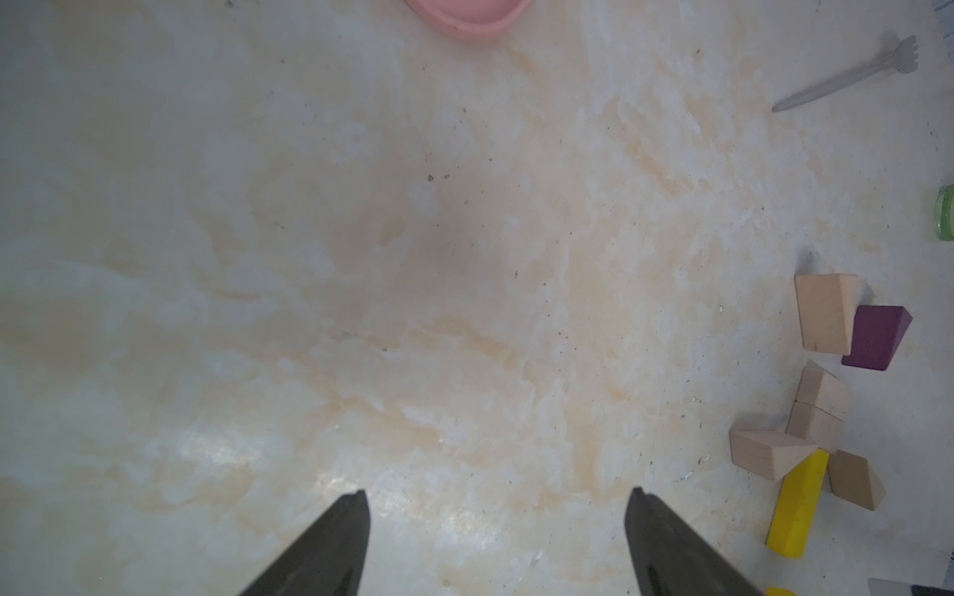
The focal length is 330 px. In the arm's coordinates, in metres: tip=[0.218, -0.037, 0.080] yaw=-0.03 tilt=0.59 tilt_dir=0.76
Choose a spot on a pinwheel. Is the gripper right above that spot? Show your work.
Pinwheel: at (818, 417)
Going straight down, the gripper lands at: (422, 414)
Error right in the image ≈ 0.324 m
Error up in the image ≈ -0.048 m
Image right, in the arm's axes = (cos(yaw), sin(yaw)) = (cos(-0.03), sin(-0.03)) = (1.000, -0.030)
Image up, in the arm's axes = (-sin(yaw), cos(yaw)) = (0.030, 1.000)
Move = error right · image right + error up · image up = 0.324 · (1.000, -0.030) + (-0.048) · (0.030, 1.000) = (0.323, -0.058) m
Goal = tip + move = (0.218, -0.037) + (0.323, -0.058) = (0.541, -0.095) m
Distance to move = √(0.323² + (-0.058)²) = 0.328 m
Lined up (within 0.02 m)? 0.328 ≥ 0.02, so no
